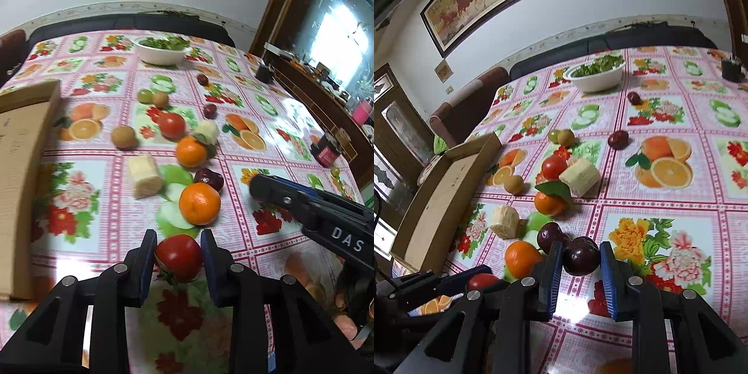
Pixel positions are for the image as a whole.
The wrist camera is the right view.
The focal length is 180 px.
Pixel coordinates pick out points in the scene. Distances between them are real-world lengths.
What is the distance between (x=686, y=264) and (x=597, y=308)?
0.255 ft

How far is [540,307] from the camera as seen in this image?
0.06 metres

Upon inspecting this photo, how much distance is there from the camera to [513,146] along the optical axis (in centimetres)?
34.6

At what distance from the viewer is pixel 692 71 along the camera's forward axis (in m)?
0.31

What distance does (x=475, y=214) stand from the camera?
0.26 metres

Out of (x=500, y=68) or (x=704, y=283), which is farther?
(x=500, y=68)

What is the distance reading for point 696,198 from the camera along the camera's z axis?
0.14 m

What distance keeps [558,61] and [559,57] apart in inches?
1.60

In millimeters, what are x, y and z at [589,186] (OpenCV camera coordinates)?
(29, -1, 185)

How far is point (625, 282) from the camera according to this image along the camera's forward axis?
74mm

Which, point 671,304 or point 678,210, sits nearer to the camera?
point 671,304

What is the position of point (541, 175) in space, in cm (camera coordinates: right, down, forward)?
(-2.7, -1.6, 25.1)

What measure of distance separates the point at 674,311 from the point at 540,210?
5.82 inches

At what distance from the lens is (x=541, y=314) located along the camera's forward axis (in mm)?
62

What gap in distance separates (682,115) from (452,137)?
4.930 feet

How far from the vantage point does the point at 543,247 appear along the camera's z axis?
155mm

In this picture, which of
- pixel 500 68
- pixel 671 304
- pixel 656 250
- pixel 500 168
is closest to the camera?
pixel 671 304
